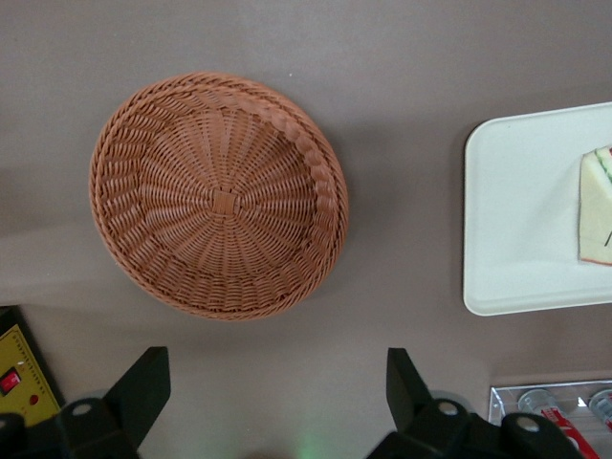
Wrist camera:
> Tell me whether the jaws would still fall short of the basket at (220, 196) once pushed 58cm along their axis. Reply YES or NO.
NO
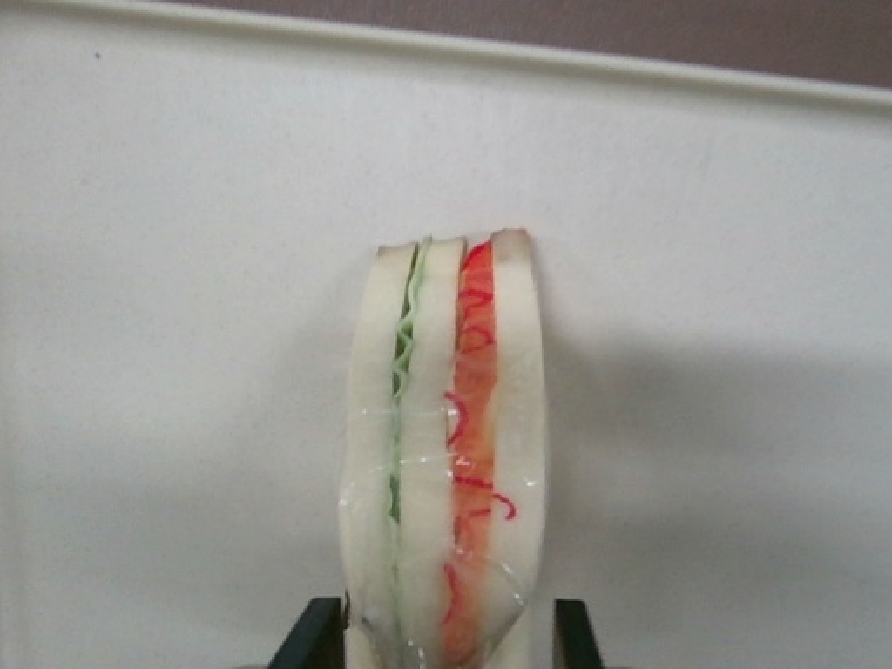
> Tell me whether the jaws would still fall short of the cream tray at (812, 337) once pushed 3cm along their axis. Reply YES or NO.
YES
